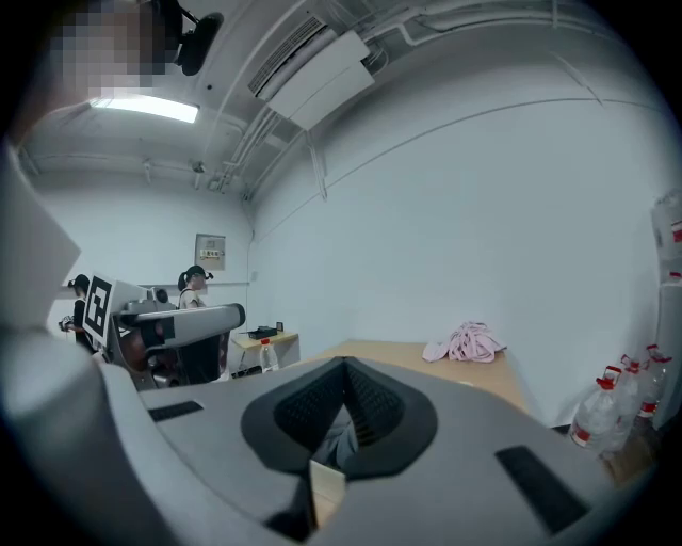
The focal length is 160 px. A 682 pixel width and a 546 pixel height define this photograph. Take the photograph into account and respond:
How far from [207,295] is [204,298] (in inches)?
2.31

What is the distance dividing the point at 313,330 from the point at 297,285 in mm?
523

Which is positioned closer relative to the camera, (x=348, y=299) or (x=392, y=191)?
(x=392, y=191)

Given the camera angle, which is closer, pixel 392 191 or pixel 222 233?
pixel 392 191

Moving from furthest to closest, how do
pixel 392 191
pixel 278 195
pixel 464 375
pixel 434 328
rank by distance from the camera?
pixel 278 195 → pixel 392 191 → pixel 434 328 → pixel 464 375

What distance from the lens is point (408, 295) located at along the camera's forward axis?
1011 millimetres

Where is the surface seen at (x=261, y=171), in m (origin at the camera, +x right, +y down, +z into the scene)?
(-1.323, -1.715, 2.220)

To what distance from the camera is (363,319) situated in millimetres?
1225

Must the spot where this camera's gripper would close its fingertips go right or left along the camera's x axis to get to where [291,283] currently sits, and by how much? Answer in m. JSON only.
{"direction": "left", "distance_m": 0.587}

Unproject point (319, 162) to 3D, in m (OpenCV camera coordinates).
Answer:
(-0.256, -1.254, 1.569)

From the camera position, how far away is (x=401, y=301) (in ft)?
3.419

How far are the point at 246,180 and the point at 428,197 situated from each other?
2.807 m

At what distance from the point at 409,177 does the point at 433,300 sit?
0.846 metres

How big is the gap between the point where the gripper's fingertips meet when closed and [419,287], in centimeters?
99.6

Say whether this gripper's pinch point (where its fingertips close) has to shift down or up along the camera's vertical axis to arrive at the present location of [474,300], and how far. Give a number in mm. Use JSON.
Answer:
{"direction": "down", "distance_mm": 86}

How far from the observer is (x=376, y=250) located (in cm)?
115.9

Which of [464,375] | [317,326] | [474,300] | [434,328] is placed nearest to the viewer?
[464,375]

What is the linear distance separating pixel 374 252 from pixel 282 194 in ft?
5.399

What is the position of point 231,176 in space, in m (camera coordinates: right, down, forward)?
(-1.747, -1.569, 2.025)

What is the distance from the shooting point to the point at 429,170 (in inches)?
35.13

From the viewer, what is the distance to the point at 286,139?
179.0 cm

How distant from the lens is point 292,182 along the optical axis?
1.871 metres

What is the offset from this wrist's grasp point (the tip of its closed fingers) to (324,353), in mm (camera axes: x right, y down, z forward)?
(-109, 458, 888)

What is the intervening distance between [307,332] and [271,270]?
1.053 m

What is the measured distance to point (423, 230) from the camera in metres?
0.947

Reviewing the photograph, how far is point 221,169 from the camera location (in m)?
1.873

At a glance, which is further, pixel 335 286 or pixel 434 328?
pixel 335 286
